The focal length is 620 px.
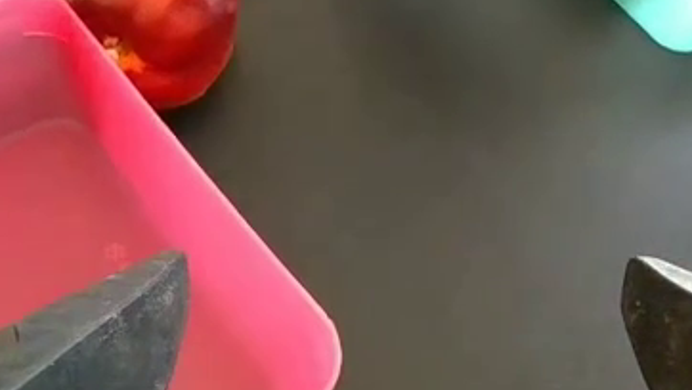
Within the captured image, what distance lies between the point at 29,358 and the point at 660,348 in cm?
8.7

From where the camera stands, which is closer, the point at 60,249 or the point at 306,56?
the point at 60,249

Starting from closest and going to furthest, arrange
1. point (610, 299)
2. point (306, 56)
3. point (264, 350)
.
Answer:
1. point (264, 350)
2. point (610, 299)
3. point (306, 56)

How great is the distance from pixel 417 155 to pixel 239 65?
9.7cm

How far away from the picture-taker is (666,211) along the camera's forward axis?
0.996 ft

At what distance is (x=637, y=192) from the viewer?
1.005 ft

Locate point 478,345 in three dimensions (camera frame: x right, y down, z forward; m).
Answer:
(0.053, 0.060, 0.252)

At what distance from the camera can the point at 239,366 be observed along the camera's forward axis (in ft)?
0.76

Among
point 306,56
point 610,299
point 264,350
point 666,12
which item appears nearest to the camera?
point 264,350

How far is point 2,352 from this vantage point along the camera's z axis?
7.1cm

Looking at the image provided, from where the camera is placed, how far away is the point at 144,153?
0.755 feet

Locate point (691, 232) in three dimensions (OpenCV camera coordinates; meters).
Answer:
(0.166, 0.018, 0.300)

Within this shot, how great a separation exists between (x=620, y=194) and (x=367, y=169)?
0.413 ft

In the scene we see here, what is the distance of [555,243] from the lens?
283mm

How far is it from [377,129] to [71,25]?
0.14 m

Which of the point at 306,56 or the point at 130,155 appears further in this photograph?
the point at 306,56

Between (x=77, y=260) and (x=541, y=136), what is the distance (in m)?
0.22

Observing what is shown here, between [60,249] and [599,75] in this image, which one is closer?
[60,249]

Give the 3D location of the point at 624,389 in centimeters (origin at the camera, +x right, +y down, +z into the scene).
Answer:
(11.3, 7.9, 25.4)

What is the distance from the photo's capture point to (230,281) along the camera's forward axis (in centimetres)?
22.4

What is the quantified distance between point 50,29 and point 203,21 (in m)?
0.06

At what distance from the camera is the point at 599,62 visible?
1.146 feet

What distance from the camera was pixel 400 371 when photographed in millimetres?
240
